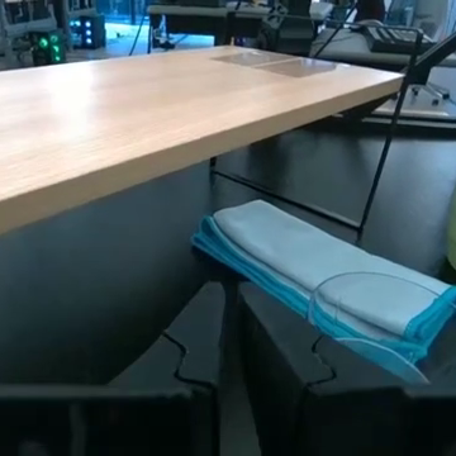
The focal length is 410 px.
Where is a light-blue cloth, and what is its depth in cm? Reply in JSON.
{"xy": [383, 304], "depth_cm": 28.1}
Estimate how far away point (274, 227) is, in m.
0.382
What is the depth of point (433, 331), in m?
0.275
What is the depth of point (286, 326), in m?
0.078
